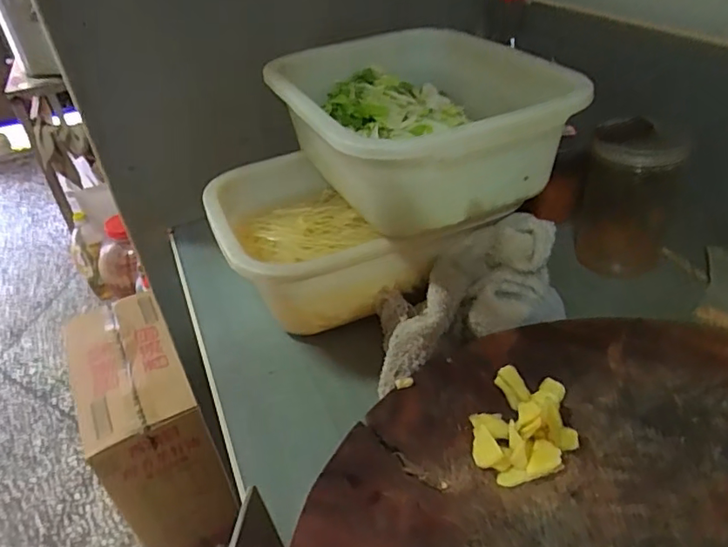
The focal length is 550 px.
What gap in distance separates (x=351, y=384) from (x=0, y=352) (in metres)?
1.578

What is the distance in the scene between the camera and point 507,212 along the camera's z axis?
0.497 metres

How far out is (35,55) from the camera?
1.311 metres

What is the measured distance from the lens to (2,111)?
2.438 m

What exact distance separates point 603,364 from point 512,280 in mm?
105

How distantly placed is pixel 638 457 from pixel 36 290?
1939 millimetres

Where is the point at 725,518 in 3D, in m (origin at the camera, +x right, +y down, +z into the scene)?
(0.209, 0.142, 0.320)

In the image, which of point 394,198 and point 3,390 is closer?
point 394,198

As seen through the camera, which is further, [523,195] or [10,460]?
[10,460]

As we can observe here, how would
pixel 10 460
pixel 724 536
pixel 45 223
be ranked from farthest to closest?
pixel 45 223, pixel 10 460, pixel 724 536

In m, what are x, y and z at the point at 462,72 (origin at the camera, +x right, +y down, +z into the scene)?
(0.101, -0.206, 0.567)

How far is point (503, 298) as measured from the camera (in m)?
0.483

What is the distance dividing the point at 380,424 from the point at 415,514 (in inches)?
2.73

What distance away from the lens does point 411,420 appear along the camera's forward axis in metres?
0.394

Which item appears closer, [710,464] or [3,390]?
[710,464]

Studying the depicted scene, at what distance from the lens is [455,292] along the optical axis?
495 millimetres

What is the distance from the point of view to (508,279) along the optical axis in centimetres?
48.1

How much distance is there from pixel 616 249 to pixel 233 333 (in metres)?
0.405

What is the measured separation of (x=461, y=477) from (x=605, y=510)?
8.7 cm

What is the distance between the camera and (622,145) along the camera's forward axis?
49.3 centimetres

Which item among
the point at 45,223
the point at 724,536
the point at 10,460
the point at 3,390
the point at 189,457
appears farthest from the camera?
the point at 45,223

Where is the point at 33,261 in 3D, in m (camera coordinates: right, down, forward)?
(-1.167, -0.042, 1.955)

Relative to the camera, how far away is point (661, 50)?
1.642ft
